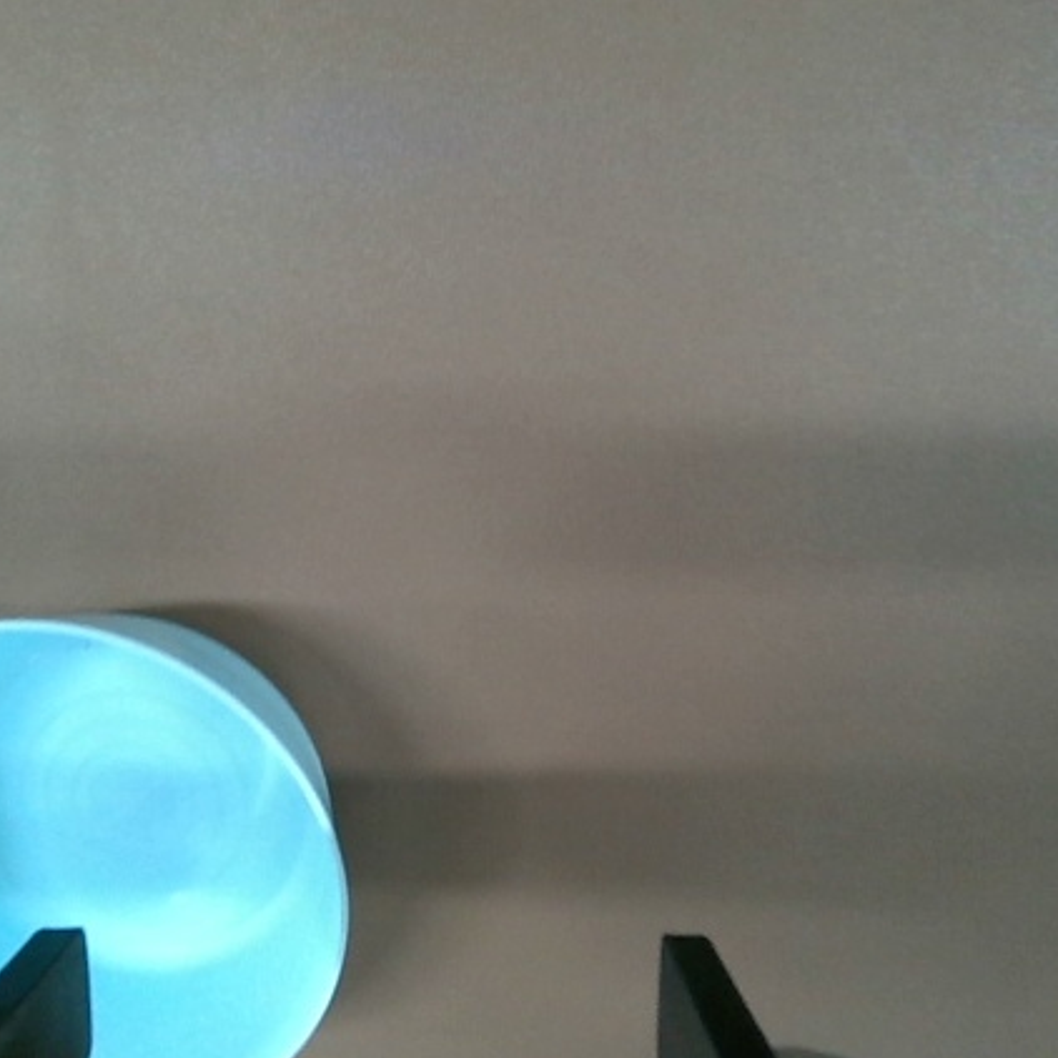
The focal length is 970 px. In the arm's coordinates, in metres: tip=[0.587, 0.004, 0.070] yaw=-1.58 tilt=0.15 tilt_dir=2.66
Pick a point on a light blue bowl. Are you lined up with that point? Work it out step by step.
Light blue bowl: at (99, 773)
Going straight down, the gripper lands at: (419, 776)
Error right in the image ≈ -0.079 m
Error up in the image ≈ 0.000 m
Image right, in the arm's axes = (cos(yaw), sin(yaw)) = (cos(-1.58), sin(-1.58)) = (-0.009, -1.000)
Image up, in the arm's axes = (-sin(yaw), cos(yaw)) = (1.000, -0.009)
Move = error right × image right + error up × image up = -0.079 × (-0.009, -1.000) + 0.000 × (1.000, -0.009) = (0.001, 0.079) m
New position = tip + move = (0.587, 0.004) + (0.001, 0.079) = (0.588, 0.083) m
Length of the move = √(0.001² + 0.079²) = 0.079 m
Lined up (within 0.02 m)? 0.079 ≥ 0.02, so no
